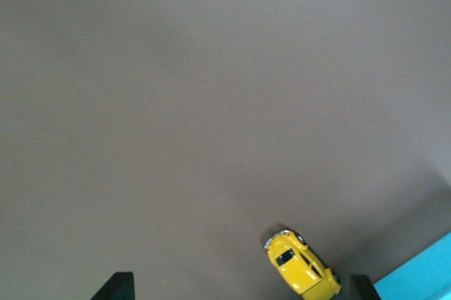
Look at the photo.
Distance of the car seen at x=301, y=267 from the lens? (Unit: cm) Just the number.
43.1
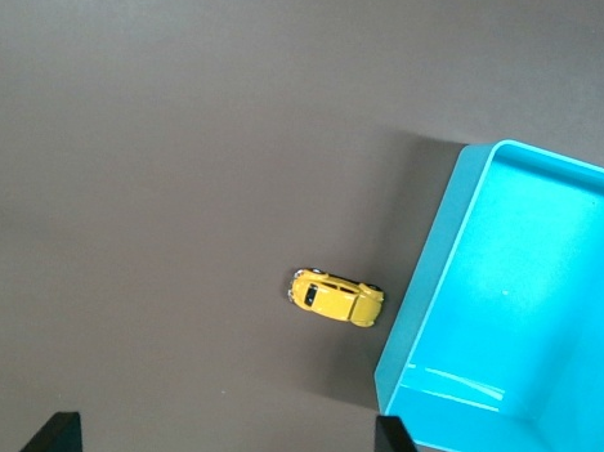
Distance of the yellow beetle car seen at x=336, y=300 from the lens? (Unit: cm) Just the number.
55.5
